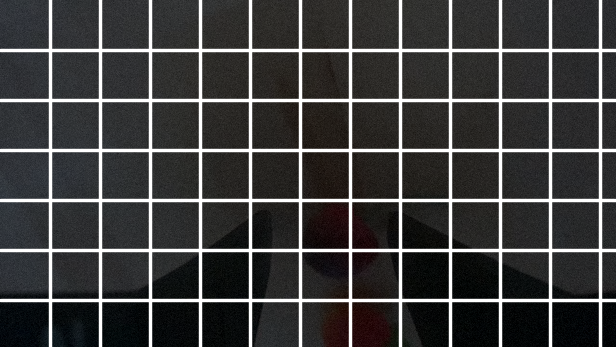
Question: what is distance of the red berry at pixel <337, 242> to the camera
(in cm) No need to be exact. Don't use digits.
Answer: ten centimetres

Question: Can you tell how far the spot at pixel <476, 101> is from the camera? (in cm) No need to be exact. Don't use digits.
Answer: ten centimetres

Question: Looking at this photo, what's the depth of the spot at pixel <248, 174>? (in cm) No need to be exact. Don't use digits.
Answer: eleven centimetres

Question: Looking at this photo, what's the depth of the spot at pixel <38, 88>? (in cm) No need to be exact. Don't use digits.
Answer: ten centimetres

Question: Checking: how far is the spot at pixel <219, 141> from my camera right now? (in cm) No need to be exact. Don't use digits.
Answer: eleven centimetres

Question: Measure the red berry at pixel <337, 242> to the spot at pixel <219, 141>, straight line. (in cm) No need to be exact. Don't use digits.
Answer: five centimetres

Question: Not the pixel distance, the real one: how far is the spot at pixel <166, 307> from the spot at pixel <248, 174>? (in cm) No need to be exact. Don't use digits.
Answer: seven centimetres

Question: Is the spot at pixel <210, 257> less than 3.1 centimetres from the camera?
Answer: no

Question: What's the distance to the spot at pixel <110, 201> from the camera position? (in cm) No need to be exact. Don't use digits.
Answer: eleven centimetres

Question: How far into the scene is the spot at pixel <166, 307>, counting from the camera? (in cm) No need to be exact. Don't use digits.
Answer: four centimetres

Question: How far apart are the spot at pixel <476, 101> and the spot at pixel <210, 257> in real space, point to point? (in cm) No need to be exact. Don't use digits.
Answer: nine centimetres

